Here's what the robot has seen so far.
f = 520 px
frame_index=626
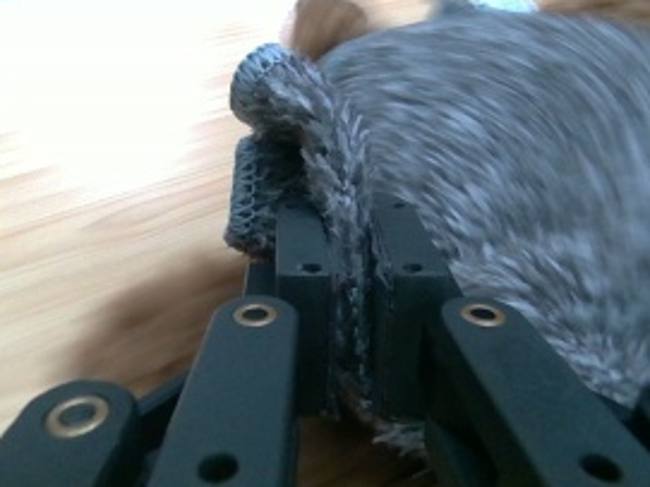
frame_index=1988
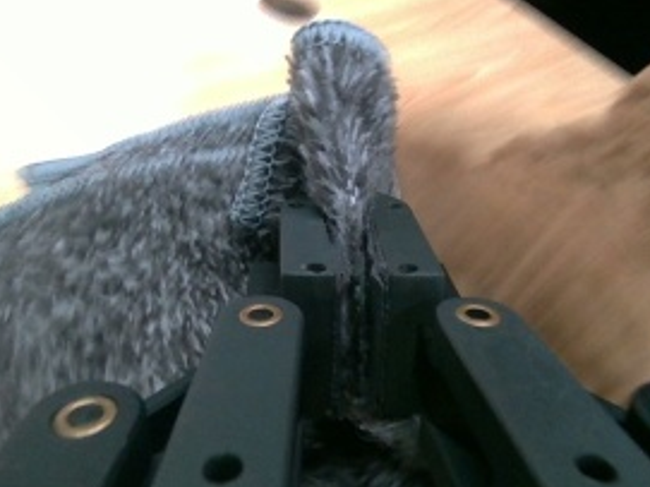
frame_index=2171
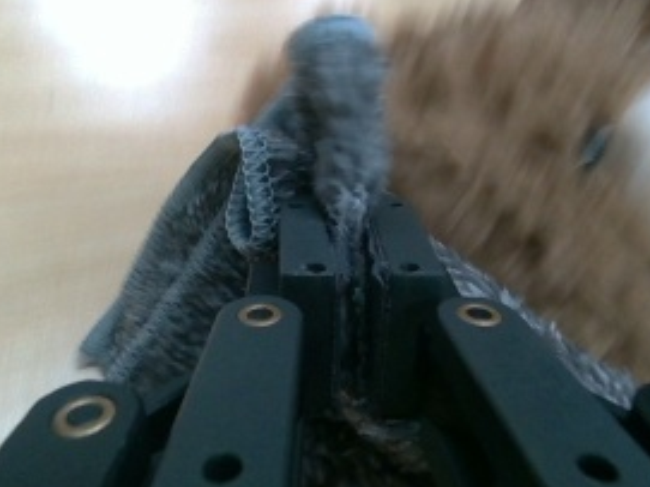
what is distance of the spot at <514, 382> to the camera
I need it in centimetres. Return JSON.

{"answer_cm": 6.2}

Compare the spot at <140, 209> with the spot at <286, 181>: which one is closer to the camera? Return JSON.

{"answer": "spot at <286, 181>"}

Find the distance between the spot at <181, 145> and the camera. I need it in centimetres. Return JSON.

{"answer_cm": 21.7}

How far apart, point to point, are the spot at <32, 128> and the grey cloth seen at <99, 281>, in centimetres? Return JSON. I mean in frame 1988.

{"answer_cm": 20.3}

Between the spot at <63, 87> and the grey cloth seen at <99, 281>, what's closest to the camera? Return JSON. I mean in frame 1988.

{"answer": "grey cloth seen at <99, 281>"}

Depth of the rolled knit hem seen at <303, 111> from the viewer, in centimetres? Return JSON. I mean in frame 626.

{"answer_cm": 10.9}

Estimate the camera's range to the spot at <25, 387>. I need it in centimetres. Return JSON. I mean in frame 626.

{"answer_cm": 19.0}

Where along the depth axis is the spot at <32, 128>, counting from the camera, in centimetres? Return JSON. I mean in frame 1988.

{"answer_cm": 28.5}

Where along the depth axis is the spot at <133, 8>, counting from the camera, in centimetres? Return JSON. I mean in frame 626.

{"answer_cm": 35.8}

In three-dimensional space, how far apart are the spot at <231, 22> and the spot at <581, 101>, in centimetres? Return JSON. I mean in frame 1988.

{"answer_cm": 29.4}

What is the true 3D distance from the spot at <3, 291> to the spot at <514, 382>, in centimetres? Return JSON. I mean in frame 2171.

{"answer_cm": 15.9}

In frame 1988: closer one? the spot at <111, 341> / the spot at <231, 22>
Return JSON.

{"answer": "spot at <111, 341>"}

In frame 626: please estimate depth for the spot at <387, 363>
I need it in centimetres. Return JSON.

{"answer_cm": 8.7}

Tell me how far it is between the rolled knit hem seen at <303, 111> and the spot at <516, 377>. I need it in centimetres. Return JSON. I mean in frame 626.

{"answer_cm": 6.9}

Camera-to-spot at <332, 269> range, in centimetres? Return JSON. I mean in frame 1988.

{"answer_cm": 8.6}

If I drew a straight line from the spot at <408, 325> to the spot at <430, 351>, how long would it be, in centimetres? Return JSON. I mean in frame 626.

{"answer_cm": 0.6}

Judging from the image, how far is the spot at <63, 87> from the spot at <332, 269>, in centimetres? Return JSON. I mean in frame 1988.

{"answer_cm": 29.3}

